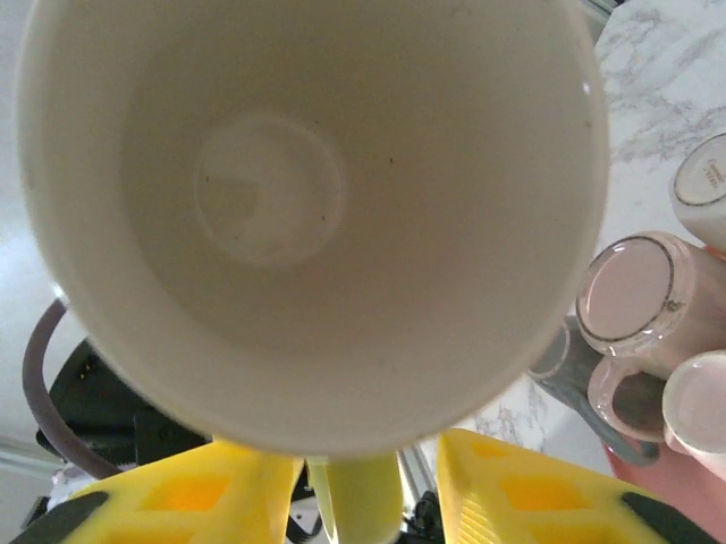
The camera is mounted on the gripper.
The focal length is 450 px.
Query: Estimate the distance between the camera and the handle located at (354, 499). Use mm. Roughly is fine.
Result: about 91 mm
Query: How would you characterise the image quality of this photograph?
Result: Slightly soft and grainy.
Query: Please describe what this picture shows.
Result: The picture shows a close view into an empty, light-coloured mug above yellow gripper fingers, with several other mugs on a marble-patterned surface to the right.
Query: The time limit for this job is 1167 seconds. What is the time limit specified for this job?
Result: The specified time limit is 1167 seconds.
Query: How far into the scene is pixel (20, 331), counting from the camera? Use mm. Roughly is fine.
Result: about 672 mm
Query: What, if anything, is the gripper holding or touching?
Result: The gripper appears to be holding a light-coloured mug by its yellow-green handle.
